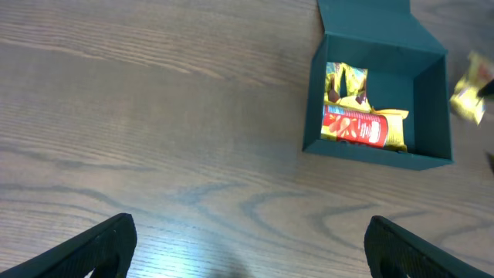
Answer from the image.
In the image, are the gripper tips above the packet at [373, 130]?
no
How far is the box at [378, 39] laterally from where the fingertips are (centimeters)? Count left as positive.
-20.7
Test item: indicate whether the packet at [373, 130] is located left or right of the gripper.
right
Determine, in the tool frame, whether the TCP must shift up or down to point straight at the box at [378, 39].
up
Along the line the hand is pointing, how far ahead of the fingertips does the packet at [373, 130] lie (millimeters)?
264
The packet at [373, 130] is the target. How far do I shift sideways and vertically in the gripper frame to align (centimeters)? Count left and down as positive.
[-18.2, 7.7]
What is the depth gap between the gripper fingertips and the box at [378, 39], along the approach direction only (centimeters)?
35.7
